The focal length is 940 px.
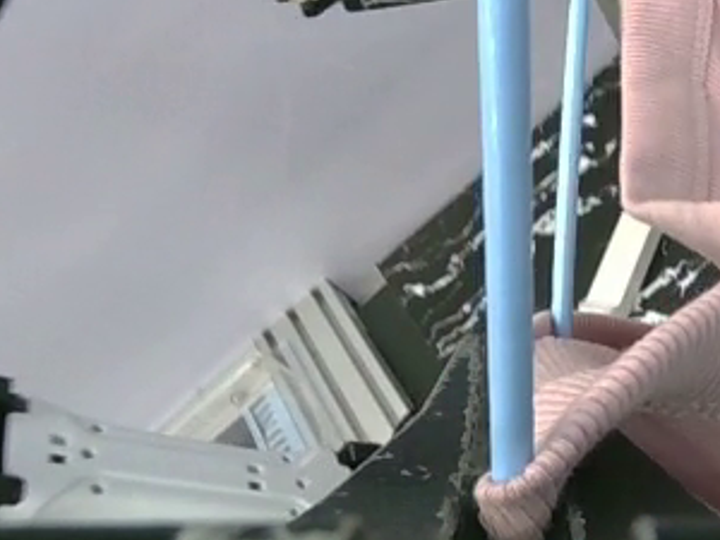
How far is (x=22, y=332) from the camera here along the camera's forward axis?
800 mm

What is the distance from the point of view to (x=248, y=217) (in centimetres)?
81.9

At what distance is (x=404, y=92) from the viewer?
800 mm

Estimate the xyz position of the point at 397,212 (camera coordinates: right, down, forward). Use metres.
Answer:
(0.036, -0.053, 0.876)

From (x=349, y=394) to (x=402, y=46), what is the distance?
294 millimetres

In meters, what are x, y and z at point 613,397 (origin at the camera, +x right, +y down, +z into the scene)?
(0.030, 0.015, 0.110)

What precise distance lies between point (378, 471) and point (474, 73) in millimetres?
751

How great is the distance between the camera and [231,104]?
0.748 metres

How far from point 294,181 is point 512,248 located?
72.7cm

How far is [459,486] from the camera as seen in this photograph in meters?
0.090

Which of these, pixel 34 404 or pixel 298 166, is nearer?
pixel 34 404

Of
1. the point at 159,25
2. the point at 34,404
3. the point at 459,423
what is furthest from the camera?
the point at 159,25

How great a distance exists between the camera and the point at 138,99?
71.7cm

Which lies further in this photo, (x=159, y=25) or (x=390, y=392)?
(x=390, y=392)

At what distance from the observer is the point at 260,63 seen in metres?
0.735

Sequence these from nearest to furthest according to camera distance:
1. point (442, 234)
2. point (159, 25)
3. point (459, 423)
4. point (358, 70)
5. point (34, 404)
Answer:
point (459, 423) < point (34, 404) < point (159, 25) < point (358, 70) < point (442, 234)

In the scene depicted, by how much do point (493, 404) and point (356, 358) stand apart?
73.6 centimetres

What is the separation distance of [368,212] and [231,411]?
8.52 inches

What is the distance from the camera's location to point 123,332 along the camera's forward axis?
0.841m

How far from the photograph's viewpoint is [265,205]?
0.819 m

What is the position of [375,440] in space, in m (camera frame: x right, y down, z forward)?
(0.014, 0.137, 0.771)

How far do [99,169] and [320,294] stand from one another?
0.782ft
